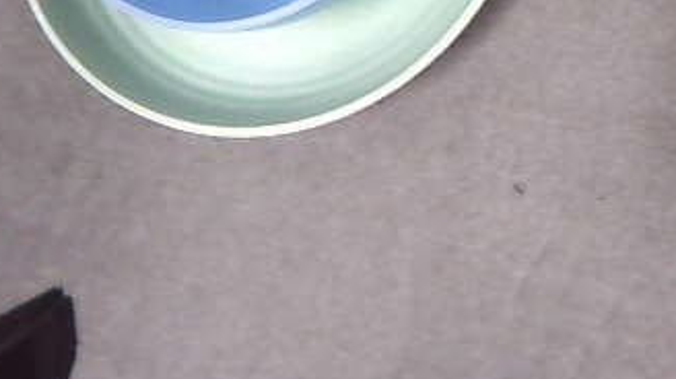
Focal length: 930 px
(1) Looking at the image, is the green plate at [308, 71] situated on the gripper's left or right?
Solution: The answer is left.
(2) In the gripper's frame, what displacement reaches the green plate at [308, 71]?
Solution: Go 40 mm left, 44 mm down and 218 mm forward.
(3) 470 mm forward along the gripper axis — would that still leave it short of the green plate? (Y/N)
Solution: N.
